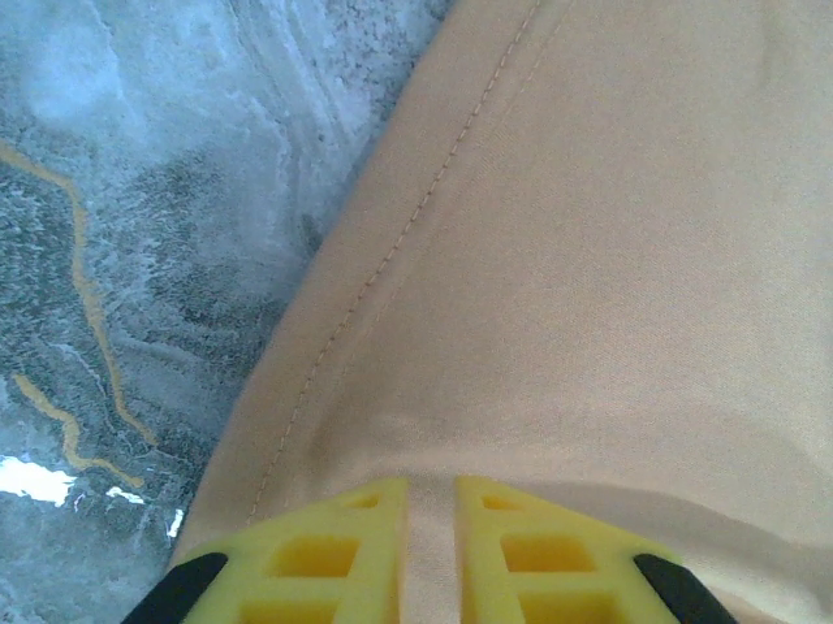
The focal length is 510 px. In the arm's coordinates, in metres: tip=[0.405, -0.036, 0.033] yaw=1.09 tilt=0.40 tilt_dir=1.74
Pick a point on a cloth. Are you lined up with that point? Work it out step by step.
Cloth: at (565, 299)
Spot straight below the gripper: (405, 462)
Error right in the picture ≈ 0.036 m
Error up in the picture ≈ 0.033 m
Picture right, in the arm's axes = (cos(yaw), sin(yaw)) = (cos(1.09), sin(1.09)) = (0.462, 0.887)
Picture up, in the arm's axes = (-sin(yaw), cos(yaw)) = (-0.887, 0.462)
Move = error right · picture right + error up · picture up = 0.036 · (0.462, 0.887) + 0.033 · (-0.887, 0.462) = (-0.013, 0.047) m
Goal = tip + move = (0.405, -0.036) + (-0.013, 0.047) = (0.392, 0.011) m
Length of the move = √((-0.013)² + 0.047²) = 0.049 m
Lined up (within 0.02 m)? 0.049 ≥ 0.02, so no
